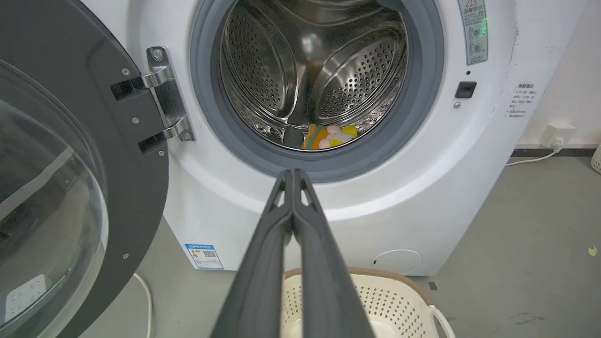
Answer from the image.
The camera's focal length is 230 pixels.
Operator: In this image, which is closer: pixel column 291, row 34 or pixel column 127, row 163?
Robot: pixel column 127, row 163
Operator: In this image, which is closer: pixel column 196, row 311 or pixel column 536, row 220?
Robot: pixel column 196, row 311
Operator: In this image, which is closer: pixel column 424, row 186 or pixel column 519, row 280?
Robot: pixel column 424, row 186
Operator: So how far away from us is pixel column 339, row 46 in this picture?
Robot: 62.6 centimeters
Operator: distance pixel column 519, row 280 and pixel column 339, row 46
Robot: 77.2 centimeters
